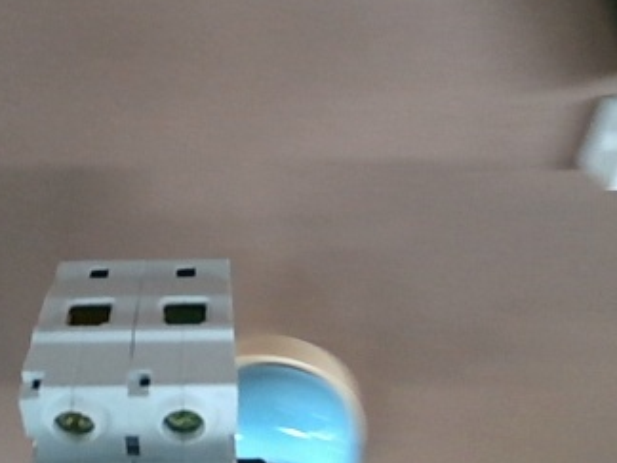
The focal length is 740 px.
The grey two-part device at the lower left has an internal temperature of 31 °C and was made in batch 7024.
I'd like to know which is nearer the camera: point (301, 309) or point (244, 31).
point (244, 31)
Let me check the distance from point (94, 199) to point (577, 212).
about 14.7 cm
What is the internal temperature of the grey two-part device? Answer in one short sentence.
Its internal temperature is 31 °C.
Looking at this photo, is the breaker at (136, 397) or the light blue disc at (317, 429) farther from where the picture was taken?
the light blue disc
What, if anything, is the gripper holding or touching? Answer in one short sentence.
No gripper fingers can be clearly seen, so the photo doesn't show it holding anything.
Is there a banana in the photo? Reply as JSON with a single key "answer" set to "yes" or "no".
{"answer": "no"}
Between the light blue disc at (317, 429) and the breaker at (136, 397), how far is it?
about 11.8 cm
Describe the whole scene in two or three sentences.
A pale grey block-shaped device with two matching halves, which looks like a two-pole circuit breaker, is at the lower left. Next to it is a round, shiny light blue object with a tan rim, partly cut off by the bottom edge. The background is a blurry brownish surface, with part of a whitish object at the right edge.
